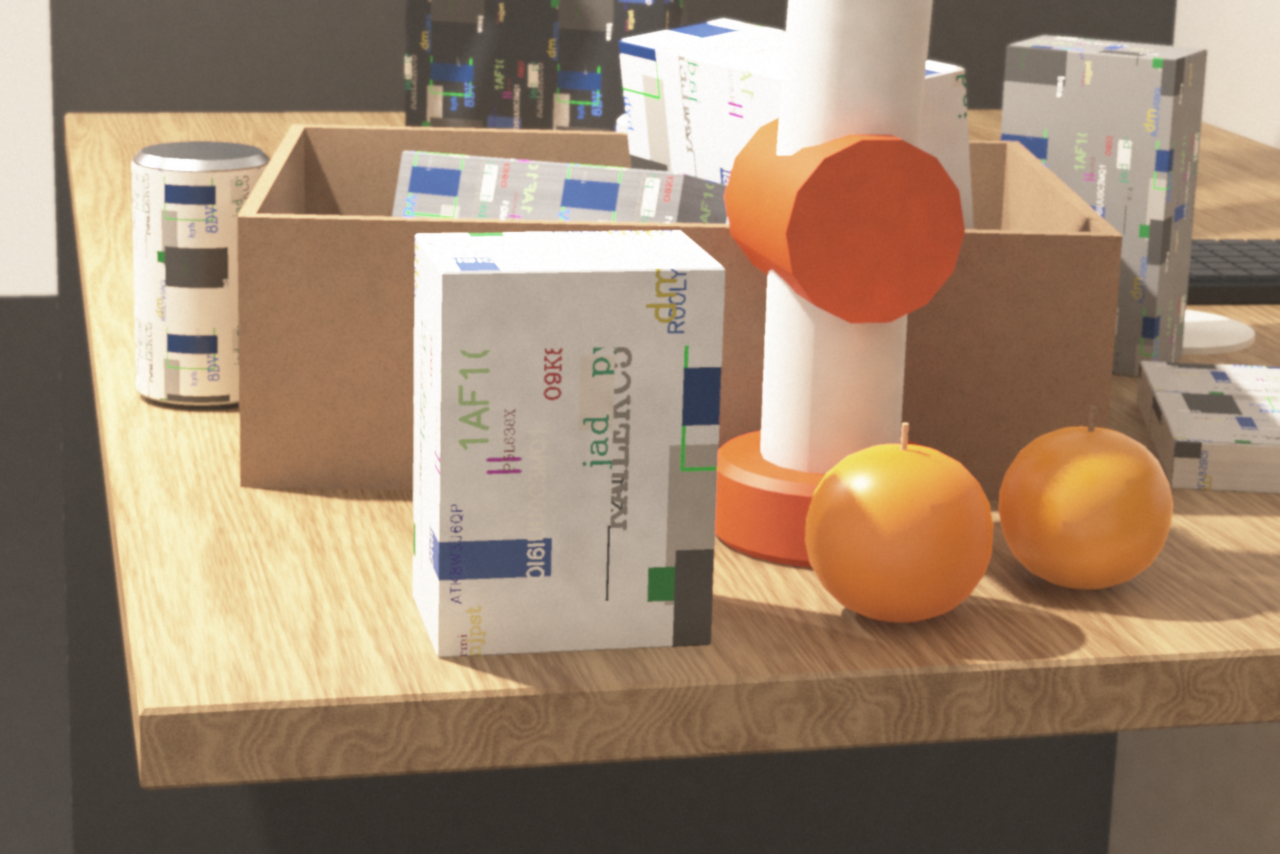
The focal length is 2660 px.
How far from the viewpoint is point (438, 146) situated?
54.37 inches

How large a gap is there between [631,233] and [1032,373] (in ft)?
0.80

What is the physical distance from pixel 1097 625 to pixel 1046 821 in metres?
1.59

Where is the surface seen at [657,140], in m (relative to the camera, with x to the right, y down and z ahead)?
(0.009, -0.140, 1.303)

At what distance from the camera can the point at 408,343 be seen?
1148 millimetres

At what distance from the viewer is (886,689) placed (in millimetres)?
964

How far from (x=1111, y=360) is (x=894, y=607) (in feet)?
0.74

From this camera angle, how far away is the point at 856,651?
0.98 m

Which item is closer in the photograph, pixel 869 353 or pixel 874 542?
pixel 874 542

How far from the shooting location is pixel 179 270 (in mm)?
1263

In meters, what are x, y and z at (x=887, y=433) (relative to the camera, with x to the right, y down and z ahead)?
(0.101, 0.003, 1.088)

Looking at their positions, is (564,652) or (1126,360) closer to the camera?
(564,652)

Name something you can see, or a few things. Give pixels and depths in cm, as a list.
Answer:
- box [565, 440]: 94.9 cm

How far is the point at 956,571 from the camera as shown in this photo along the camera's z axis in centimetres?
98.6

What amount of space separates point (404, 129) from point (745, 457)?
14.25 inches

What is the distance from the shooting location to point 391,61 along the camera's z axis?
223.3cm

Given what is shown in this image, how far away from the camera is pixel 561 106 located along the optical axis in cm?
169.5

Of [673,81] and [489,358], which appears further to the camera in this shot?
[673,81]
